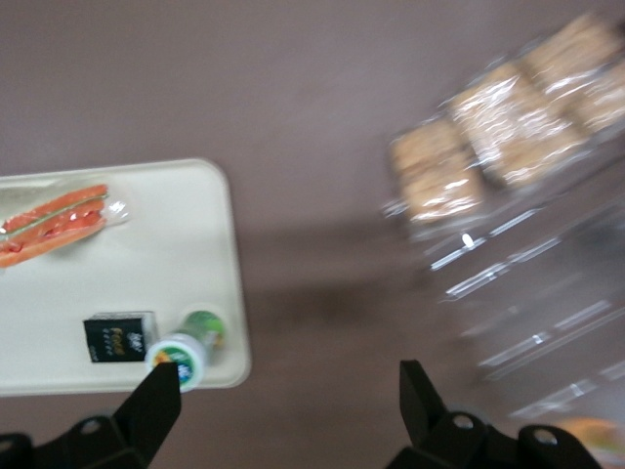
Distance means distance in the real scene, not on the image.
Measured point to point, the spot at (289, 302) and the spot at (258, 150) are 17.2 cm apart.
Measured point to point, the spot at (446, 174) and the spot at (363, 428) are 31.7 cm apart.
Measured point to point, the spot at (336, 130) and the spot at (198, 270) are 21.9 cm apart.
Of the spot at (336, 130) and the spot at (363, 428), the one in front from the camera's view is the spot at (336, 130).
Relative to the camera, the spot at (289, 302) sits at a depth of 43.1 cm.
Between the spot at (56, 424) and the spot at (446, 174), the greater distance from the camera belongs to the spot at (56, 424).
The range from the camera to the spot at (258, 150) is 40.2 cm.
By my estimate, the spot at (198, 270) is 43.0 cm from the camera.
